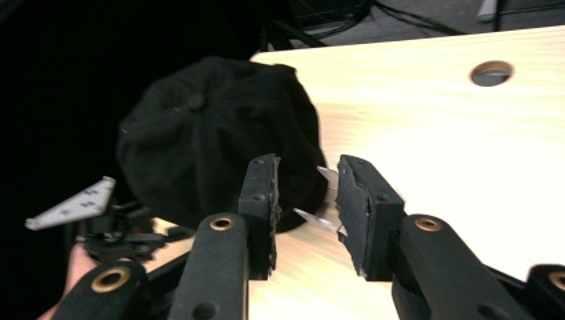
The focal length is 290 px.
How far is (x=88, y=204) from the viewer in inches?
14.45

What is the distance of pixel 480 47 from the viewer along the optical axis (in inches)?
16.96

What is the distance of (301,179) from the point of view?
30.4 cm

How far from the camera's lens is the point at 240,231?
0.069 metres

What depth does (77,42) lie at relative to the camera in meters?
0.849

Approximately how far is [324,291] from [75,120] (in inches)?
36.93

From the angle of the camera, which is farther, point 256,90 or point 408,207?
point 408,207

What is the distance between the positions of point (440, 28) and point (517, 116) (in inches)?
48.75

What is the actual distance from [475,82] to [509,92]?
1.89 inches

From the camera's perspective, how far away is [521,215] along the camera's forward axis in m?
0.302

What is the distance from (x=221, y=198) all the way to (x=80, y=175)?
93.4 centimetres

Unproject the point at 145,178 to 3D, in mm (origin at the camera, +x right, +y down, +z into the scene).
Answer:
(-122, 16, 260)

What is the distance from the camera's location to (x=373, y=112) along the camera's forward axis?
467 mm

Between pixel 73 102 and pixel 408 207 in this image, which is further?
pixel 73 102

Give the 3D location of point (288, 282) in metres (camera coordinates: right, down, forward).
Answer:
(0.009, 0.165, 0.390)

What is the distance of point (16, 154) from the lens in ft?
2.756

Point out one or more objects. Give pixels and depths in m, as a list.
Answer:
- rack [320, 216]: 0.408 m
- cap [213, 140]: 0.247 m

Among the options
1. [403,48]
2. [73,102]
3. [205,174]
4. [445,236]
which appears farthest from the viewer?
[73,102]
